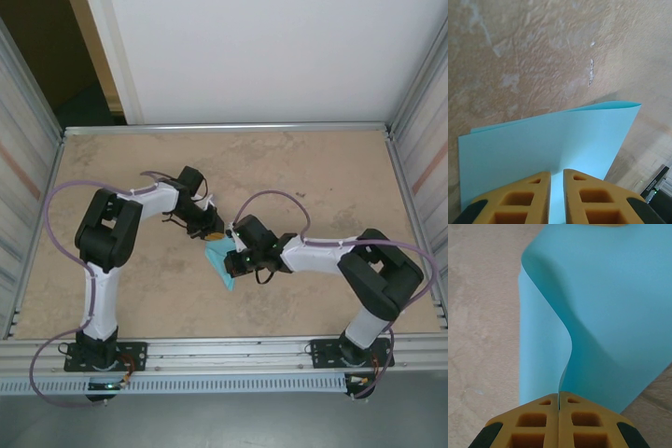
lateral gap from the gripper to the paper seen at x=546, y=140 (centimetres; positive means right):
-0.4
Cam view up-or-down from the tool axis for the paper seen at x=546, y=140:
up
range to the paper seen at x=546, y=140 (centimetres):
7.6
